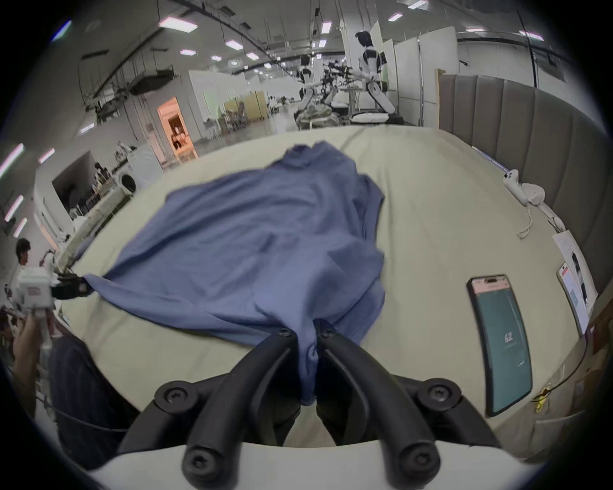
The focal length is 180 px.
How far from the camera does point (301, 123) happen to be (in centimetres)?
129.9

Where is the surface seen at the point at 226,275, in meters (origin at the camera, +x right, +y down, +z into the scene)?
(-0.096, 0.037, 0.204)

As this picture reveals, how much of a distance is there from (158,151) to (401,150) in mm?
8534

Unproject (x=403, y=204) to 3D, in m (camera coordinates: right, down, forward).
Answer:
(0.162, -0.068, 0.272)

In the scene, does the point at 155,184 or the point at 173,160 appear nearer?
the point at 155,184

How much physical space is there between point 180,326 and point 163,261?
0.139m

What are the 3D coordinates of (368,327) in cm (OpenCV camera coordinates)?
(5.6, 7.4, 14.6)

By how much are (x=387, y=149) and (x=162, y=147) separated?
8657 mm

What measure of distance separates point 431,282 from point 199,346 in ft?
0.876

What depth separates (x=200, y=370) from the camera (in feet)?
0.453

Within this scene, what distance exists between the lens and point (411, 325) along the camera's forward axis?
0.147 metres

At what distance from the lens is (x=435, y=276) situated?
0.177 meters

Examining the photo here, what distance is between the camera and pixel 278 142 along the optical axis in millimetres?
710

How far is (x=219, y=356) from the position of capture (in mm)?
146

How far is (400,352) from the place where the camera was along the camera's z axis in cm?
13.3

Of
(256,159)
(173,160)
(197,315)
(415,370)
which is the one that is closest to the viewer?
(415,370)

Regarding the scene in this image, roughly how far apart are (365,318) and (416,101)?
377.4 cm

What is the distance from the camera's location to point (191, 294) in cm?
18.8

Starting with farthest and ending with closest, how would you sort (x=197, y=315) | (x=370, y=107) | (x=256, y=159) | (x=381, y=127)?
(x=370, y=107), (x=381, y=127), (x=256, y=159), (x=197, y=315)

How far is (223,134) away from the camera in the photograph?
5.765m

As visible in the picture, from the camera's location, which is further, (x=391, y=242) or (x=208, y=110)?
(x=208, y=110)

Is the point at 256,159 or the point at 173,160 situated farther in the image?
the point at 173,160

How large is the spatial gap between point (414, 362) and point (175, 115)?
8783 millimetres
